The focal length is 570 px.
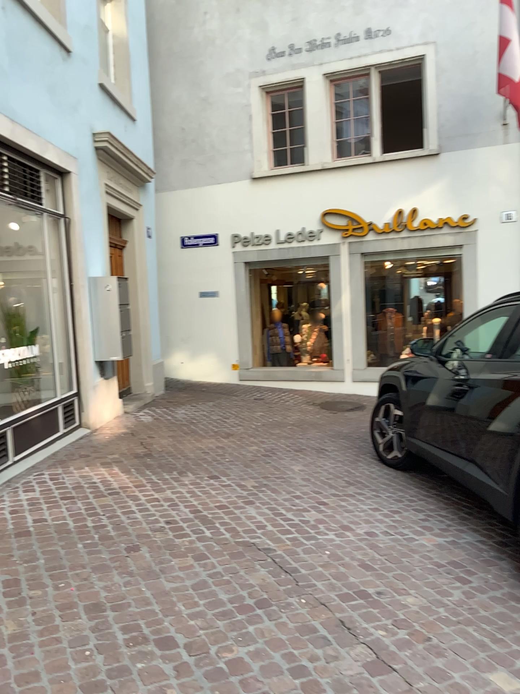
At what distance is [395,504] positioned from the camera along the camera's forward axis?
167 inches

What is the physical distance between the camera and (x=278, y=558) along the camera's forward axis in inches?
125

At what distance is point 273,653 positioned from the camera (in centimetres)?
229

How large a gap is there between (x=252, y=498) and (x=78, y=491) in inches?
49.2

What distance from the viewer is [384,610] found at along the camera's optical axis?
2688 millimetres

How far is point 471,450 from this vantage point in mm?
3848

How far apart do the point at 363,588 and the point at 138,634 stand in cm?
114

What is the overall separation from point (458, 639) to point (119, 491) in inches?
99.8

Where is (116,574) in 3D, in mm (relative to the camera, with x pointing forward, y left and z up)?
(2885, 726, -1153)

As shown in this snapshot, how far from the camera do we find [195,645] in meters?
2.32

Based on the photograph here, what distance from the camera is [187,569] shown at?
298 centimetres

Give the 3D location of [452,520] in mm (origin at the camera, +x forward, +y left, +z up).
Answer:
(3996, -1330, -1220)

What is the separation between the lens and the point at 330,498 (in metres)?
4.27

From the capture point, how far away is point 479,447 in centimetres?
377

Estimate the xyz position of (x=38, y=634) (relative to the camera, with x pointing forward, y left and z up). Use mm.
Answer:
(2365, 919, -1190)
